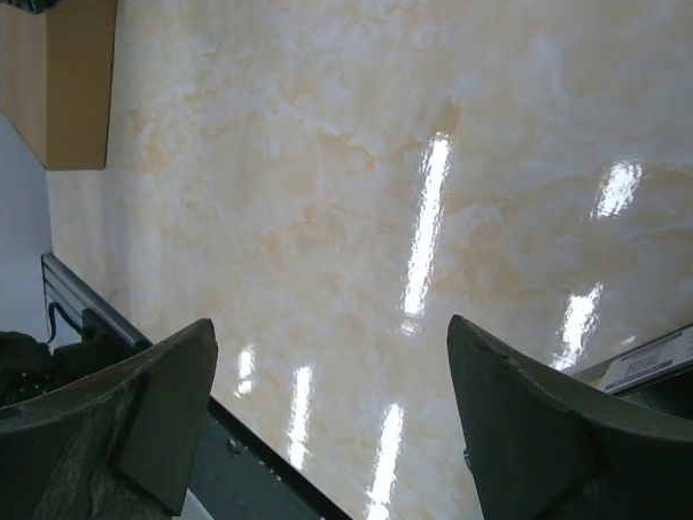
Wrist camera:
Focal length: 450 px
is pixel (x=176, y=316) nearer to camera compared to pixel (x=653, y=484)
No.
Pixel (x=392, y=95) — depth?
24.5cm.
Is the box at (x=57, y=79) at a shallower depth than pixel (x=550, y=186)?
No.
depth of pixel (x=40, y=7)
36.4cm.
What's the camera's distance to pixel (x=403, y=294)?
26.0cm.
